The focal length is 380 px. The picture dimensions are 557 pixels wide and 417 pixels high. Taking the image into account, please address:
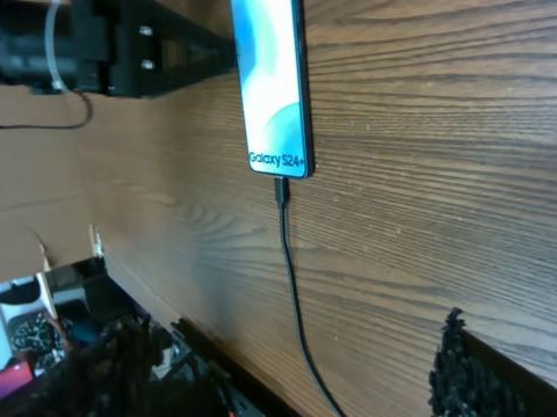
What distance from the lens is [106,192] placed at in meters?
0.751

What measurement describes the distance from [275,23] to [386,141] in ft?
0.398

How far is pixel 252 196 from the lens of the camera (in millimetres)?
363

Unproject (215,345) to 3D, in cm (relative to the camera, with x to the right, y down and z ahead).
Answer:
(-8.6, 18.9, 52.1)

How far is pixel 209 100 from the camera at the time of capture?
1.248ft

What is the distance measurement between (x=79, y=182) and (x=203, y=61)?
704mm

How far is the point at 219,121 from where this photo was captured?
374 millimetres

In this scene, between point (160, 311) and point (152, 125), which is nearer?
point (152, 125)

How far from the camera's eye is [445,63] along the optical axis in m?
0.194

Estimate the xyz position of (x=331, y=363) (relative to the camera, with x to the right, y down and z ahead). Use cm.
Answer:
(4.7, 13.8, 33.3)

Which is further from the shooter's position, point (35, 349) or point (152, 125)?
point (35, 349)

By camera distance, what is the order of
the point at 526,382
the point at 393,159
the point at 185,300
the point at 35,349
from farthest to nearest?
the point at 35,349, the point at 185,300, the point at 393,159, the point at 526,382

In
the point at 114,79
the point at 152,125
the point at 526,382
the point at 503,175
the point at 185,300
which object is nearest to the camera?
the point at 526,382

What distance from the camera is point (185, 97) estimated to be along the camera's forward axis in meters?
0.418

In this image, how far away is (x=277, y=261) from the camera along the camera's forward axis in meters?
0.357

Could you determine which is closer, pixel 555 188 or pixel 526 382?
pixel 526 382

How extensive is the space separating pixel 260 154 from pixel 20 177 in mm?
691

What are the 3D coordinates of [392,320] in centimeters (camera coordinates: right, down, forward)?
(8.2, 8.0, 26.6)

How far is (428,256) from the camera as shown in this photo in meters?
0.231

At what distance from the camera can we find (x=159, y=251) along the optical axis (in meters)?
0.600

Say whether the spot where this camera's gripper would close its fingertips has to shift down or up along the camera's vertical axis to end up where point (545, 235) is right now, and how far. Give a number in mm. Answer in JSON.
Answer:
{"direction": "up", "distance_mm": 21}

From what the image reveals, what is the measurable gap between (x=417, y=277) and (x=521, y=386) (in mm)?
187

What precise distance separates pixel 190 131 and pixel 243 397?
30.8 cm

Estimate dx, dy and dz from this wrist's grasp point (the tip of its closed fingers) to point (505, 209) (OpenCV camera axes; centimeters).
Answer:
(11.3, -3.4, 9.4)

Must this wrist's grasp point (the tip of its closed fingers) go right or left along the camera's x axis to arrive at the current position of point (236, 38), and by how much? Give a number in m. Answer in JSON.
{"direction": "left", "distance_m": 0.039}

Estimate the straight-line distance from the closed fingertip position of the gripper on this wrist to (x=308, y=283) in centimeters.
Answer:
23.7

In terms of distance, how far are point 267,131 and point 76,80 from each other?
14.0 cm
